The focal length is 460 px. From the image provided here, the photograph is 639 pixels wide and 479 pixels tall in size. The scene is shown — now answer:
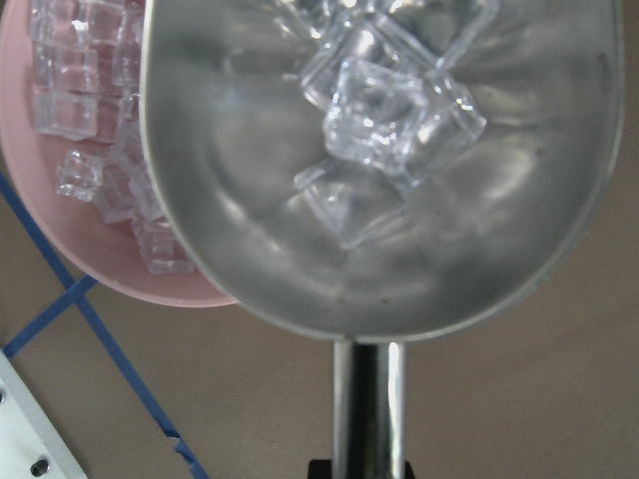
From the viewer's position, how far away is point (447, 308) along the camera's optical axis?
10.1cm

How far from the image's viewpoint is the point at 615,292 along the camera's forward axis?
25.7 cm

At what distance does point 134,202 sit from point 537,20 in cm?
20.2

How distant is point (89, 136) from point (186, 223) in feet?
0.565

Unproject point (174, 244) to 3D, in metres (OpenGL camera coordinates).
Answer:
(-0.075, -0.004, -0.236)

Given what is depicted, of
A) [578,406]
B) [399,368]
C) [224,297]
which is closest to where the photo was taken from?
[399,368]

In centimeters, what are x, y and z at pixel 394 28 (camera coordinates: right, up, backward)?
(1.8, 5.1, -11.3)

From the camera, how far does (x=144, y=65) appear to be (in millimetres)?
110

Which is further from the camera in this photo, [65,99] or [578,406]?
[578,406]

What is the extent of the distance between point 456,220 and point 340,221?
0.028 metres

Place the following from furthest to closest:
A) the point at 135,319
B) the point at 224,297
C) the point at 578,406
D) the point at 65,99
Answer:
the point at 135,319 → the point at 578,406 → the point at 65,99 → the point at 224,297

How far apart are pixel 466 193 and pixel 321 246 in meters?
0.037

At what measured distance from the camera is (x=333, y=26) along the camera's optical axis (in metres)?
0.117

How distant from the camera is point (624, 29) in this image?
24.7cm

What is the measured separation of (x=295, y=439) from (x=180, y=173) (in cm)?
24.3

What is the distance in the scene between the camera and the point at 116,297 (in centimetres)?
32.2

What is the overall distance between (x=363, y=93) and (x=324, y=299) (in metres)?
0.051

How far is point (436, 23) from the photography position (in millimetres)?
111

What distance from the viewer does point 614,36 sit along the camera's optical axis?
0.104 m

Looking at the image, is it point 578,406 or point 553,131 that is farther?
point 578,406

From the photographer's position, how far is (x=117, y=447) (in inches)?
12.99

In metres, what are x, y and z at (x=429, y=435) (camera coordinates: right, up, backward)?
(0.067, -0.122, -0.284)

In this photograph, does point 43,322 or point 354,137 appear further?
point 43,322
